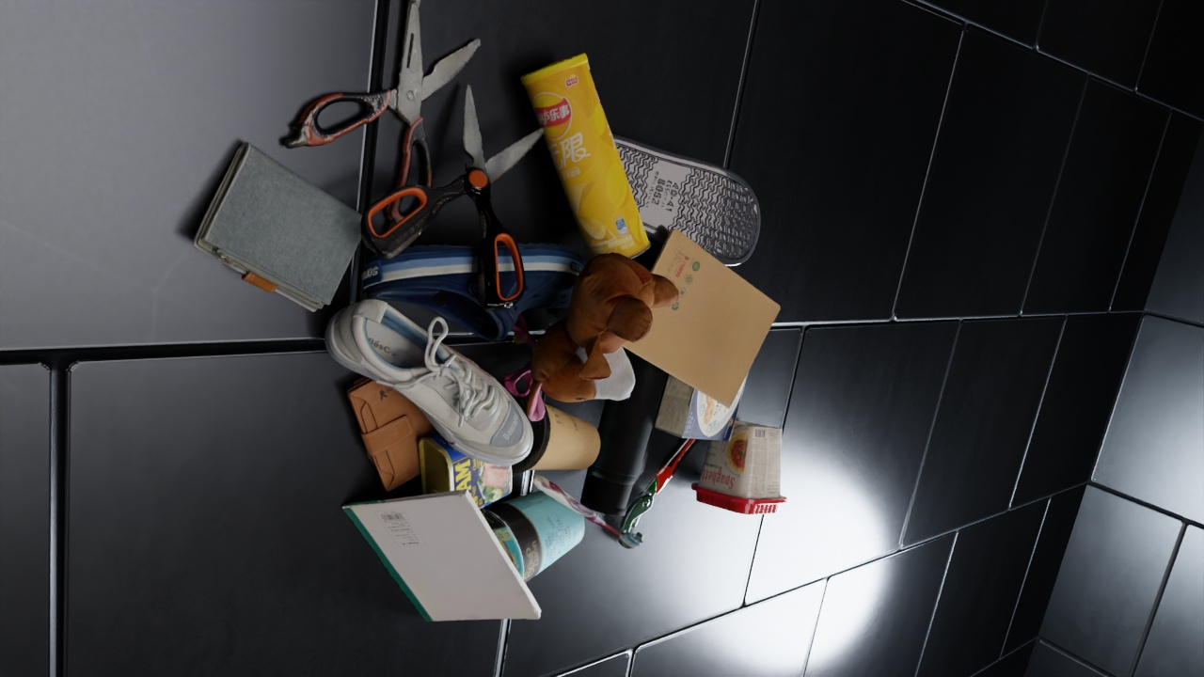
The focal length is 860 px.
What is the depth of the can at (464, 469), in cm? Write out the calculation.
Edges: (419, 461), (512, 485)
Actual size parallel to the image plane: about 10.4 cm
Apparent size = sqrt((512 - 419)^2 + (485 - 461)^2) = 96 px
Distance from the camera = focal length * actual size / apparent size = 860 * 10.4 / 96 = 93.2 cm
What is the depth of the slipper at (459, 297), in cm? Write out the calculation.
Edges: (362, 292), (572, 289)
Actual size parallel to the image plane: about 21.3 cm
Apparent size = sqrt((572 - 362)^2 + (292 - 289)^2) = 210 px
Distance from the camera = focal length * actual size / apparent size = 860 * 21.3 / 210 = 87.2 cm
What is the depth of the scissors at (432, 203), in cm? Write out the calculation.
Edges: (468, 84), (370, 248)
Actual size parallel to the image plane: about 18.2 cm
Apparent size = sqrt((468 - 370)^2 + (248 - 84)^2) = 191 px
Distance from the camera = focal length * actual size / apparent size = 860 * 18.2 / 191 = 81.9 cm
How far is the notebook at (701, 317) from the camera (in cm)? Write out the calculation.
Edges: (652, 267), (768, 332)
Actual size parallel to the image plane: about 15.9 cm
Apparent size = sqrt((768 - 652)^2 + (332 - 267)^2) = 133 px
Distance from the camera = focal length * actual size / apparent size = 860 * 15.9 / 133 = 102.8 cm
